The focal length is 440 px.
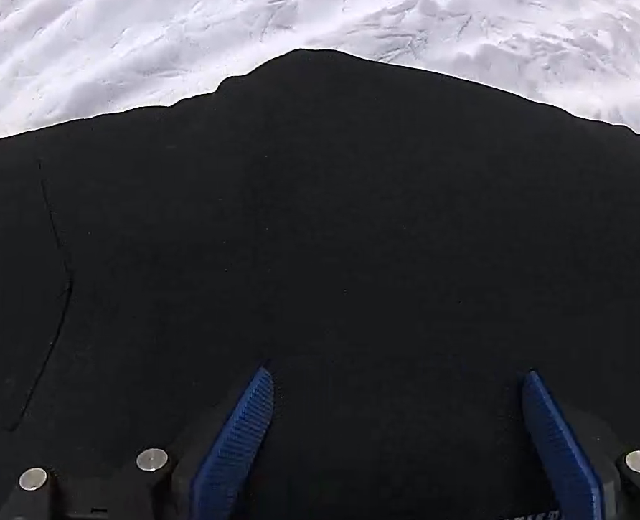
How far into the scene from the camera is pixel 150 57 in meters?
0.190

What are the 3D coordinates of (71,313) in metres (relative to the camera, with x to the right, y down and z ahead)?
(-0.081, 0.017, 0.127)

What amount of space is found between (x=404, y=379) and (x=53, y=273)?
119 millimetres

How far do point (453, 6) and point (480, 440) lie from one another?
0.193 metres

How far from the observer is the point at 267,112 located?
143 mm

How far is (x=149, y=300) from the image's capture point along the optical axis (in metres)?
0.125

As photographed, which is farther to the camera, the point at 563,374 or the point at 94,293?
the point at 94,293

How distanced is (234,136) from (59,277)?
0.076 meters

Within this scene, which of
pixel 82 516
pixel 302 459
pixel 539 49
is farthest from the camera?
pixel 539 49

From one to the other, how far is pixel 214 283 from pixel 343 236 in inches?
1.52

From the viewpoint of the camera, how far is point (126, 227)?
0.440 ft

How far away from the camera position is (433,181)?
0.127 meters

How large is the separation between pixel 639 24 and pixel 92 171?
0.927 ft

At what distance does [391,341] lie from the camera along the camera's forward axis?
111 millimetres

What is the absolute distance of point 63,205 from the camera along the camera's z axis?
0.143 meters

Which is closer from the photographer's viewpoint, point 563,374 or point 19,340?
point 563,374

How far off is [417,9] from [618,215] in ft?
0.449

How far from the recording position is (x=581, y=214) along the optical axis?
0.118 metres

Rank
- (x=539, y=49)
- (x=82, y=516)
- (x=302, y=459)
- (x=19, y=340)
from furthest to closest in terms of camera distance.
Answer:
(x=539, y=49) → (x=19, y=340) → (x=302, y=459) → (x=82, y=516)

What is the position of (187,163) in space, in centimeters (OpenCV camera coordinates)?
(-4.4, -3.1, 14.0)

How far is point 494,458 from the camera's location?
3.80 inches

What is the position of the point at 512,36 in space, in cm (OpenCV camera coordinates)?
(8.7, -10.7, 17.7)
